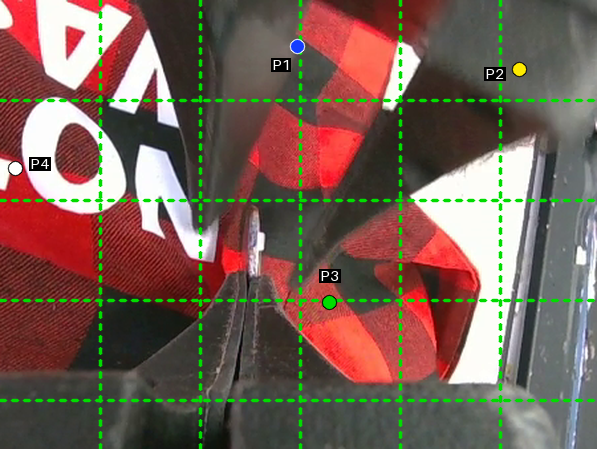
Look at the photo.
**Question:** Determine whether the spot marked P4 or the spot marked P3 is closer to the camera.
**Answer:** spot marked P4

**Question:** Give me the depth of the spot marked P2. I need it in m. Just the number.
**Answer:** 0.063

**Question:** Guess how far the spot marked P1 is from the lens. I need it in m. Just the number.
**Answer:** 0.242

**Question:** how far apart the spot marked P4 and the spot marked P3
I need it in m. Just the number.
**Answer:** 0.131

